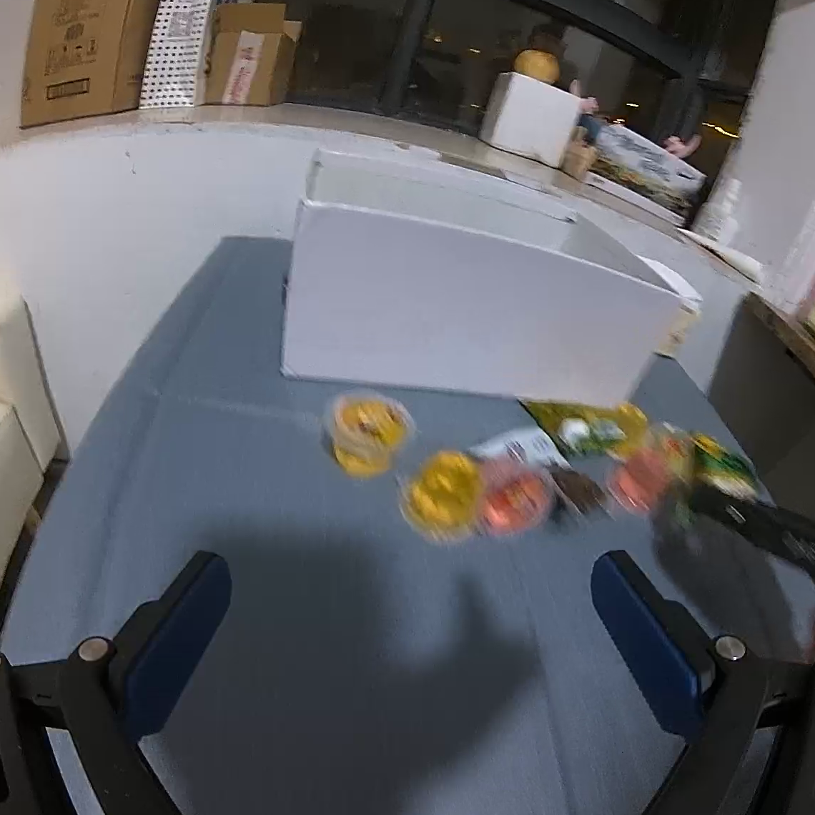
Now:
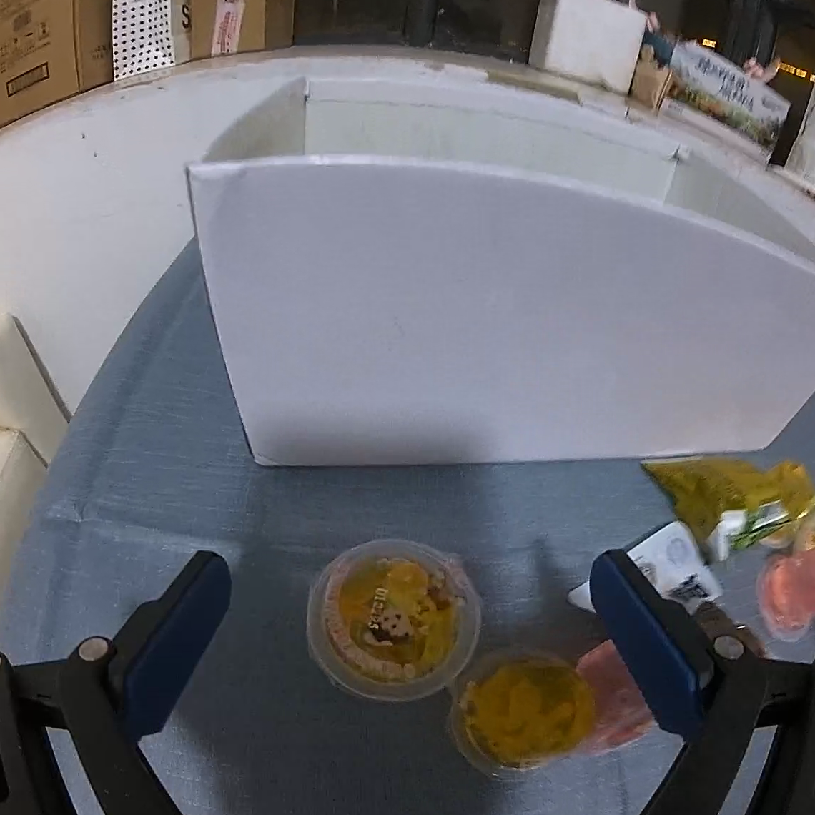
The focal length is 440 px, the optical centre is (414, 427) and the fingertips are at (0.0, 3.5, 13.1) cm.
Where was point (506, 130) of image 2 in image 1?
[447, 198]
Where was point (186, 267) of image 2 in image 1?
[222, 261]
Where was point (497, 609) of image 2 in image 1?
[428, 437]
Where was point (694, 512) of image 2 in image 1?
[550, 423]
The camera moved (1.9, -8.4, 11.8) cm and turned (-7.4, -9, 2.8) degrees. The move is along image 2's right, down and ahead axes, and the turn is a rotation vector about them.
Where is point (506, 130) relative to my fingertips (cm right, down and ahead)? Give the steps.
Match in image 1: (447, 198)
Lens distortion: too large to triangulate
Depth ≈ 24.2 cm
Right of the camera ≈ 6.2 cm
Down from the camera ≈ -19.9 cm
From the fingertips = (right, down, depth) - fingertips = (6.2, -19.9, 24.2) - (0.0, 3.5, 13.1) = (6.2, -23.4, 11.1) cm
Between the fingers? no
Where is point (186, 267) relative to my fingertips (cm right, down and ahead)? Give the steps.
Match in image 1: (222, 261)
Lens distortion: large, but it mostly cancels out here
Corrected for the turn = (222, 261) rotated by (7.4, 9, -2.8) degrees = (282, 212)
Parallax in x = 282 - 186 = 96 px
Pixels from centre = 282 - 414 = -132 px
Depth = (focal length * move right - pixels from centre * move ahead) / parallax = (440 * 1.9 - (-132) * 11.8) / 96 = (836 - (-1557.6)) / 96 = 2393.6 / 96 = 24.9 cm
Right of the camera ≈ -15.0 cm
Down from the camera ≈ -10.6 cm
From the fingertips = (right, down, depth) - fingertips = (-15.0, -10.6, 24.9) - (0.0, 3.5, 13.1) = (-15.0, -14.1, 11.8) cm
Between the fingers? no
